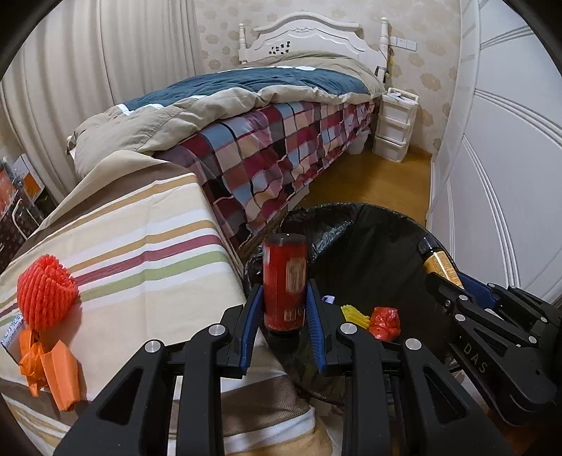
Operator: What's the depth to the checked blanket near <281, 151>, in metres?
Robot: 0.630
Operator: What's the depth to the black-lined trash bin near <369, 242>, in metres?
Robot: 0.309
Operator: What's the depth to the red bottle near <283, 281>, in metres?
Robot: 0.108
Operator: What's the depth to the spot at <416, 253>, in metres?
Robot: 0.273
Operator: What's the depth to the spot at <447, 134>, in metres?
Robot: 1.141
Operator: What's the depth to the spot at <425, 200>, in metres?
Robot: 1.192
